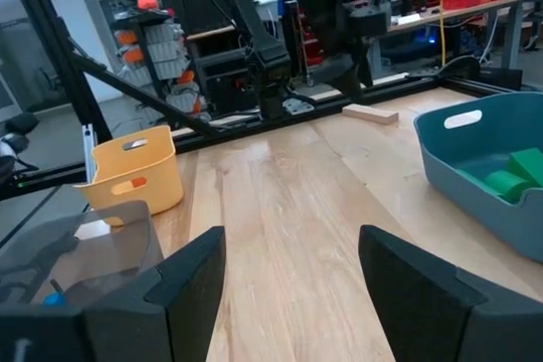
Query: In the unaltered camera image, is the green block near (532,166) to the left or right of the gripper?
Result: right
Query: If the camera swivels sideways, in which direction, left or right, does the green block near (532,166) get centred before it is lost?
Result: right
